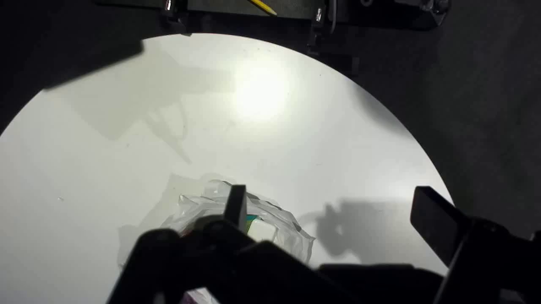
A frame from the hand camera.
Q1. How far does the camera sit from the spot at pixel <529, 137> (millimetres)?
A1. Close to 1025 mm.

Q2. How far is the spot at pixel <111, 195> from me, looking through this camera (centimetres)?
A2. I'd say 59.9 cm.

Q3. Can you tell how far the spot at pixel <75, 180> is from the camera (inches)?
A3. The depth is 23.9 in.

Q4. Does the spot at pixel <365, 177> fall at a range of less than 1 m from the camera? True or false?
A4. true

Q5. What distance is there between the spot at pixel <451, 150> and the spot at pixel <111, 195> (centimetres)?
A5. Best guess: 103.4 cm.

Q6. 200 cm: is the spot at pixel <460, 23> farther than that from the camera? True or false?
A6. false

